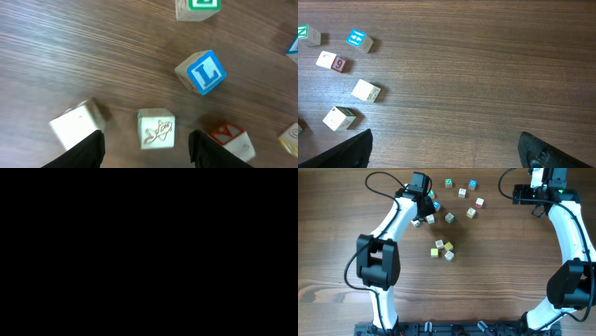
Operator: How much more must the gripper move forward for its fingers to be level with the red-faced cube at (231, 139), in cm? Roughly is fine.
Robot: 4 centimeters
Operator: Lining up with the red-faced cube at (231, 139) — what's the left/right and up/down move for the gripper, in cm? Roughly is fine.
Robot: 8 centimeters right and 4 centimeters down
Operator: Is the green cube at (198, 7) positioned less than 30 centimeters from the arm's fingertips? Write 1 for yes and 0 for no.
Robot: 1
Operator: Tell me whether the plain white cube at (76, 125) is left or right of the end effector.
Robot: left
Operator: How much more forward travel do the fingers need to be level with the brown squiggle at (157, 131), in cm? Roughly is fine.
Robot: 3 centimeters
